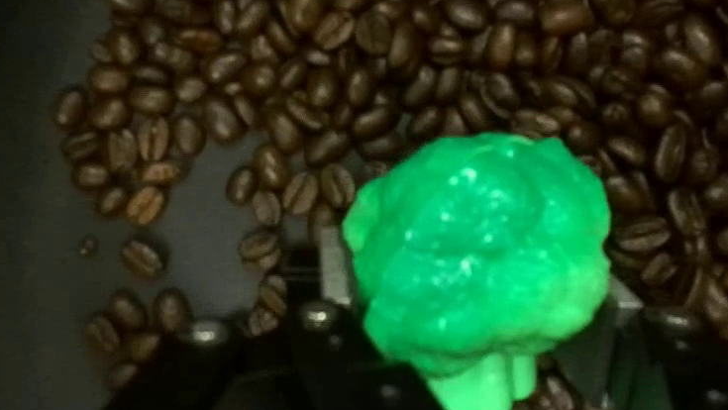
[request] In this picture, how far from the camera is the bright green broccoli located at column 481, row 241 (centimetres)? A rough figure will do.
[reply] Approx. 13 cm
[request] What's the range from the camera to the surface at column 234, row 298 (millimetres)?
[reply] Approx. 188 mm
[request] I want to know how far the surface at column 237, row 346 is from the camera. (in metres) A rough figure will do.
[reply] Approx. 0.12 m
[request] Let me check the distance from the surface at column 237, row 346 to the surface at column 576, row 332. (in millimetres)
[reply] Approx. 67 mm
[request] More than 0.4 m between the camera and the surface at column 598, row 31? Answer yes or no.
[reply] No
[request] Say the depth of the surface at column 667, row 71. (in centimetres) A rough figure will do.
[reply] Approx. 17 cm
